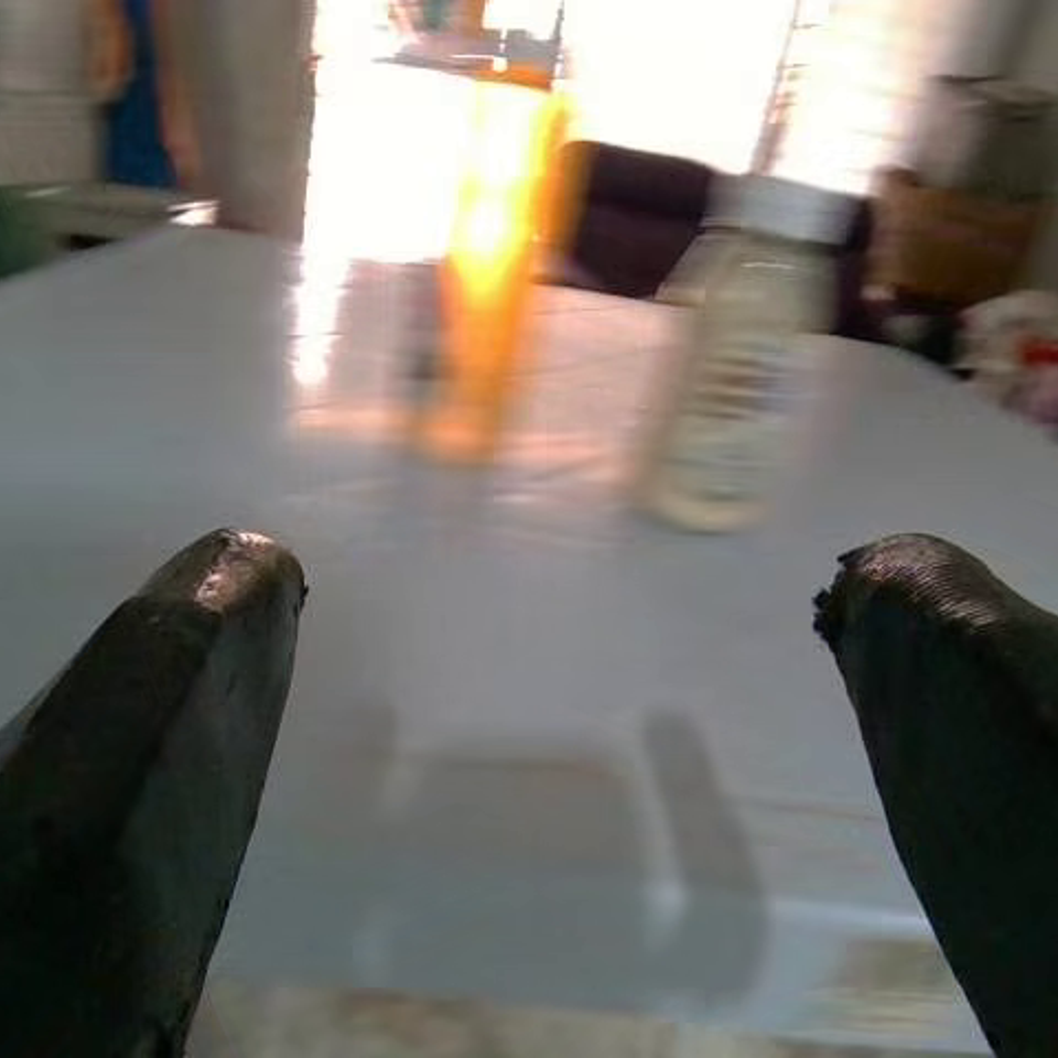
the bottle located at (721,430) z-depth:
32.9 cm
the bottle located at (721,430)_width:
3.8 cm
